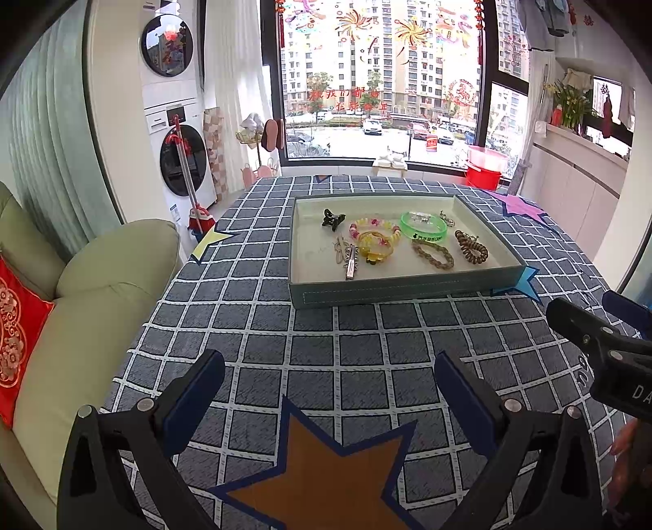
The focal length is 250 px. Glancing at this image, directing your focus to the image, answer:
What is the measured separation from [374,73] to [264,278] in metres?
2.06

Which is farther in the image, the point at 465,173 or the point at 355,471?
the point at 465,173

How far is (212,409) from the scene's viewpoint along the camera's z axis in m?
0.17

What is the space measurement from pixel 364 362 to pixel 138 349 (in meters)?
0.24

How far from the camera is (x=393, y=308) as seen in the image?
0.25 m

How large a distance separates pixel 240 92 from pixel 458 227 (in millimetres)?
1979

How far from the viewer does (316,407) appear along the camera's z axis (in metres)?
0.17

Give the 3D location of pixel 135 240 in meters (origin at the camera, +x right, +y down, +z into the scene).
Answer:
(-0.499, -0.099, 0.503)

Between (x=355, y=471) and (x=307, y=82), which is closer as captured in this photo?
(x=355, y=471)

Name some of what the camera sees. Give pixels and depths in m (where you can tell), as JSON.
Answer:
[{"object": "tray", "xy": [391, 292], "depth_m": 0.246}, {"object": "braided bracelet", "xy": [433, 254]}, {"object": "checked cloth", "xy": [359, 347], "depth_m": 0.217}, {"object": "green bangle", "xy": [422, 228]}, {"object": "silver hair clip", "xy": [351, 263], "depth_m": 0.294}, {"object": "yellow bracelet", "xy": [375, 247]}]

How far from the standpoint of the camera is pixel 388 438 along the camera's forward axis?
153mm

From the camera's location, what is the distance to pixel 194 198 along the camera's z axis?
1.19 metres

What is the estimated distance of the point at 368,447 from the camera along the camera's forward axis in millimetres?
149

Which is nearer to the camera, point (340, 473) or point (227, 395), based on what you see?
point (340, 473)

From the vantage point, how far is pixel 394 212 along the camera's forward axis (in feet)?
1.31

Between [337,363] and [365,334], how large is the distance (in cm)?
4.0

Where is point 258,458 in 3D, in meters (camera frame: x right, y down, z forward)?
(-0.050, 0.129, 0.142)

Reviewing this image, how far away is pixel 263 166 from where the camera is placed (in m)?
1.71
